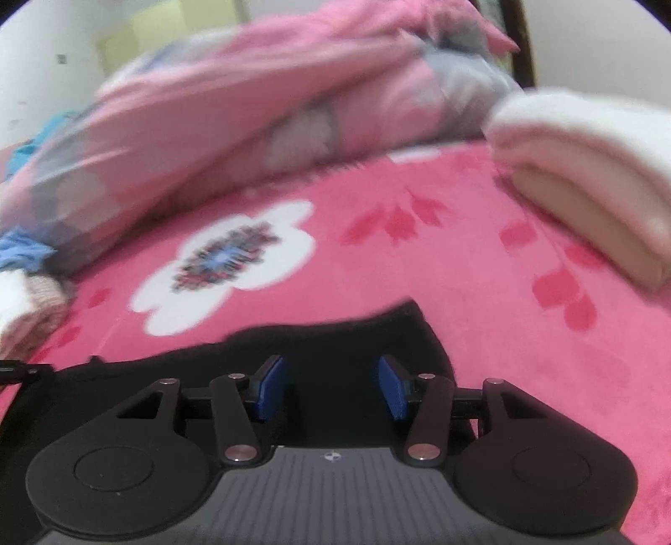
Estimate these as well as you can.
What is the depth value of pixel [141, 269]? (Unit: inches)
16.4 in
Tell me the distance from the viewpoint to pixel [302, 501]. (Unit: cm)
4.5 cm
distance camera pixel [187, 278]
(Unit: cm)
35.6 cm
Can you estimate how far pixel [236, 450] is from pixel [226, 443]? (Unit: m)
0.003 m
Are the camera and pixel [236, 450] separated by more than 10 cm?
nope
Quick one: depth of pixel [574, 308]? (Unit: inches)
7.0 in
